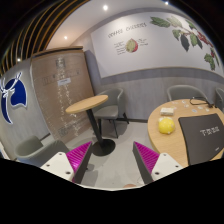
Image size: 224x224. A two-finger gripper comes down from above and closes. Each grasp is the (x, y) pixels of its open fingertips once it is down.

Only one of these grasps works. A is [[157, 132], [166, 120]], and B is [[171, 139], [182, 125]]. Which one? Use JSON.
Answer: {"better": "A", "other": "misses"}

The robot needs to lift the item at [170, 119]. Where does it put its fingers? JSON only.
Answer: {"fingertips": [[155, 126], [177, 127]]}

